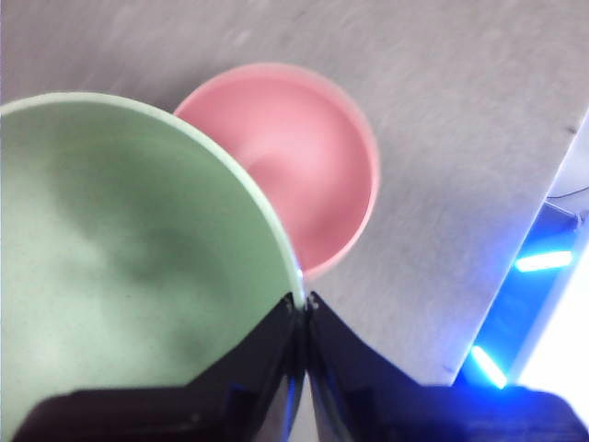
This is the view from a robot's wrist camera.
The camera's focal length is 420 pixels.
For my depth test, please say which of pixel (63,23) and pixel (296,302) is the farther object.
1: pixel (296,302) 2: pixel (63,23)
=> 2
Looking at this photo, what's the depth of pixel (89,40)?
1: 41.5 cm 2: 86.0 cm
=> 1
At what distance from the camera does pixel (67,221) appear?
1: 36.3 cm 2: 16.8 cm
=> 2
Say the depth of pixel (196,194).
1: 10.4 cm 2: 16.2 cm
=> 2
Tell me if pixel (260,76) is beyond 40 cm from the camera.
1: Yes 2: No
=> 2
Please compute the straight-line distance between pixel (196,194) and pixel (63,23).
1: 17.4 cm 2: 8.0 cm 3: 37.6 cm 4: 3.7 cm
=> 3
For this image, determine the depth of pixel (391,182).
1: 36.3 cm 2: 9.1 cm 3: 18.2 cm
=> 1
